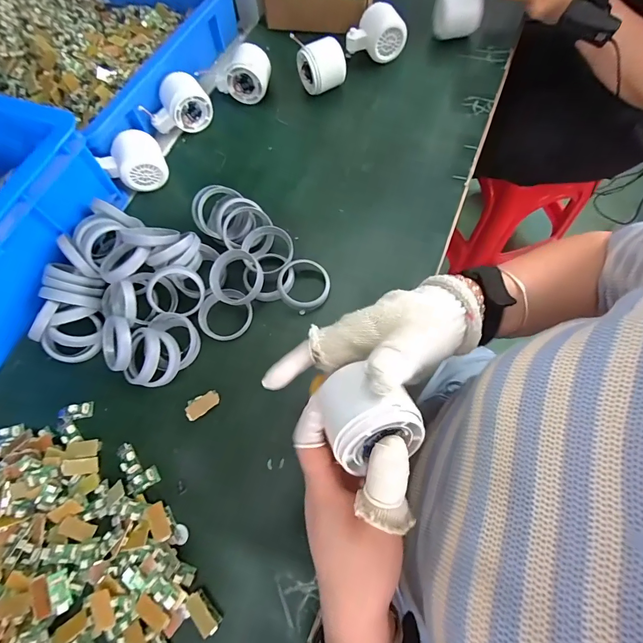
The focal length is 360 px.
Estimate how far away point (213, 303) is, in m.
0.40
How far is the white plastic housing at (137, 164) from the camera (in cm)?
46.9
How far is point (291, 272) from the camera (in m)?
0.40
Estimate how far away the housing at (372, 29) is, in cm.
52.8
